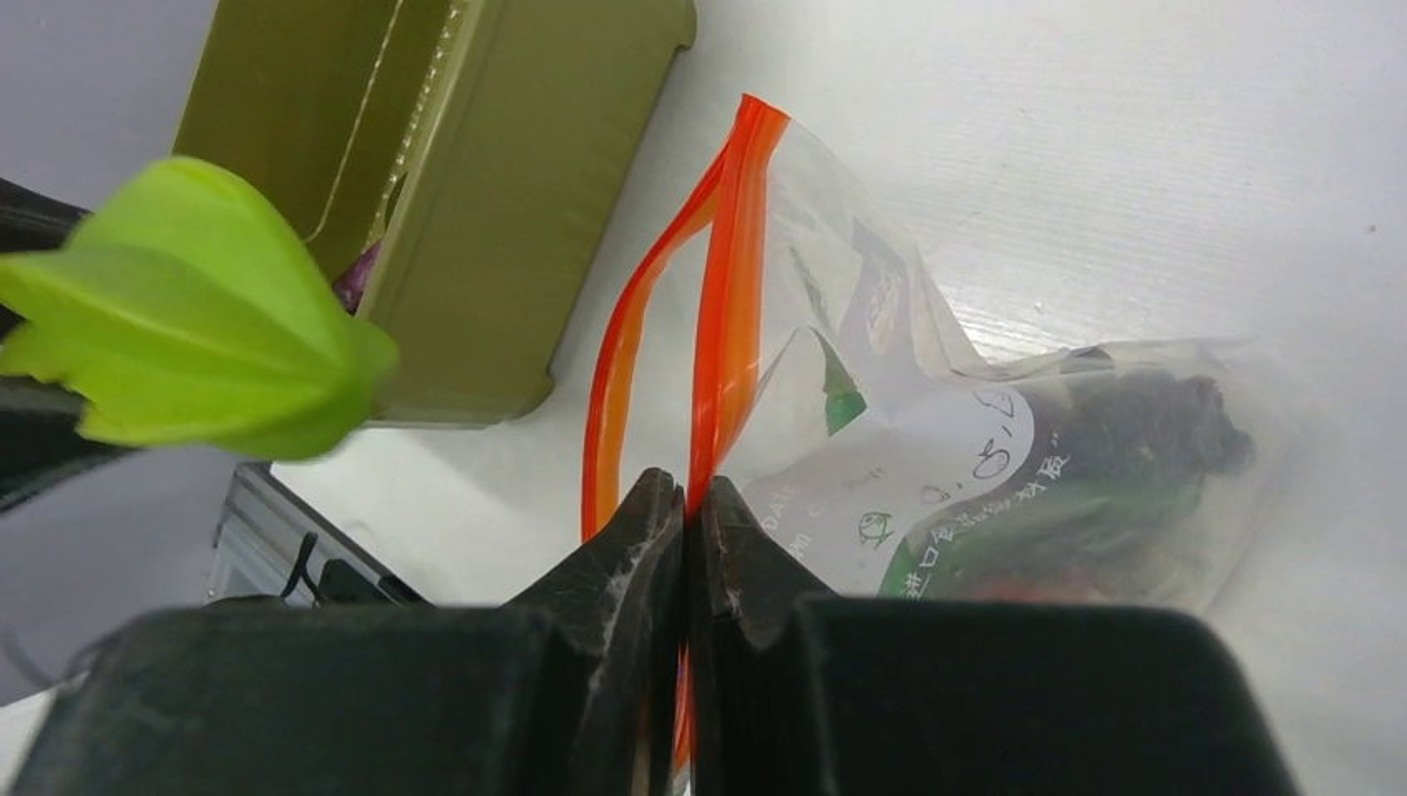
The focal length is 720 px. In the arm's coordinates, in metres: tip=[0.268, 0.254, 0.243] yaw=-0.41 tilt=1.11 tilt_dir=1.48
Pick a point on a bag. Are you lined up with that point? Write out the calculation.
Bag: at (1052, 476)
Spot straight below the gripper: (952, 493)
Error right in the picture: about 0.048 m
Error up in the picture: about 0.007 m
Picture right, in the arm's axes = (cos(yaw), sin(yaw)) = (cos(-0.41), sin(-0.41)) = (0.917, -0.399)
Picture up, in the arm's axes = (-sin(yaw), cos(yaw)) = (0.399, 0.917)
Move = error right * picture right + error up * picture up = 0.048 * (0.917, -0.399) + 0.007 * (0.399, 0.917) = (0.047, -0.013) m
New position = tip + move = (0.268, 0.254) + (0.047, -0.013) = (0.315, 0.241) m
Distance to move = sqrt(0.047^2 + (-0.013)^2) = 0.049 m
Lined up (within 0.02 m)? 0.049 >= 0.02, so no
